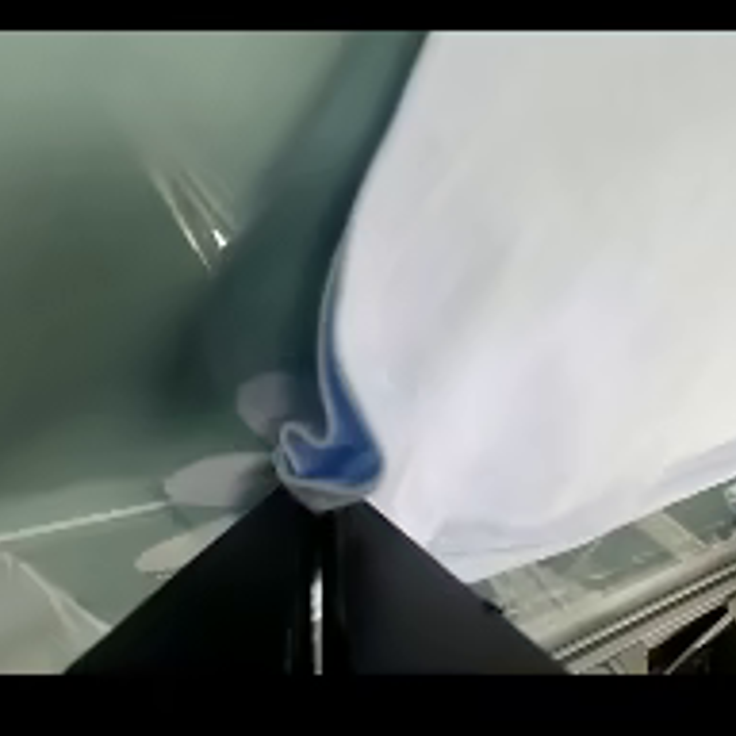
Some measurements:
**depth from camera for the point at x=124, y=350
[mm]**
128

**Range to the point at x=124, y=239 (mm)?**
113

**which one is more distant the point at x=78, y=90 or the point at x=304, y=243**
point at x=304, y=243

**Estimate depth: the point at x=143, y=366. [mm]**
132

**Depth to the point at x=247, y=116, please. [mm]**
110

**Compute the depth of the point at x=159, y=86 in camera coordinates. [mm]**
100

